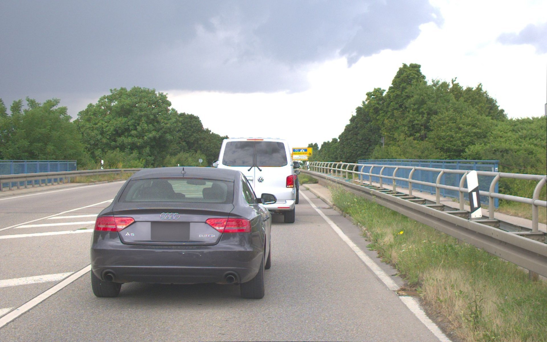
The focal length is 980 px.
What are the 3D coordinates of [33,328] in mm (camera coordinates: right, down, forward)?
(-2118, 1418, 8680)

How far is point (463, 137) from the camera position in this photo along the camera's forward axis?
2215 inches

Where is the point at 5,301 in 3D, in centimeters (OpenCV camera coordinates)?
(-277, 139, 1018)

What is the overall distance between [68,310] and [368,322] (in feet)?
9.54

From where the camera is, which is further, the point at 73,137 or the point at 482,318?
the point at 73,137

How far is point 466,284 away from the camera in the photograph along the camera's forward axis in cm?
1004

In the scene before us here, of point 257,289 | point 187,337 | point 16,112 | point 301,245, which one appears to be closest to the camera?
point 187,337

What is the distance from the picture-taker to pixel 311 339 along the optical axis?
27.0 ft

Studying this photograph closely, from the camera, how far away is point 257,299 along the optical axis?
1007cm

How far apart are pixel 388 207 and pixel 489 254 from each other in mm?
10248

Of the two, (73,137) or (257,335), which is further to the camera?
(73,137)

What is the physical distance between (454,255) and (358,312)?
102 inches

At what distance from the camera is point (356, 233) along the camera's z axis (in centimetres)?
1970

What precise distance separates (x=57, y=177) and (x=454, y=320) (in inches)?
1509

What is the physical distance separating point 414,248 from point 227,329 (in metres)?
5.85

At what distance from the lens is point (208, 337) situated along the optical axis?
8.30 meters

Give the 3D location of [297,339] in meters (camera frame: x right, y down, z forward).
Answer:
(0.22, 1.44, 8.27)

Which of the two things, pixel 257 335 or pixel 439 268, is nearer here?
pixel 257 335

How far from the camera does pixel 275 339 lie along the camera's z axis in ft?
27.2

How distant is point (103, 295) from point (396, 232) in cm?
747

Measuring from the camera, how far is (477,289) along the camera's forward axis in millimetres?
9601

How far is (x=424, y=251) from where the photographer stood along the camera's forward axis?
1303cm

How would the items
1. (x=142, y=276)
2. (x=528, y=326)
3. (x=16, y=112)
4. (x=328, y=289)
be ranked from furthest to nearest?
(x=16, y=112) > (x=328, y=289) > (x=142, y=276) > (x=528, y=326)
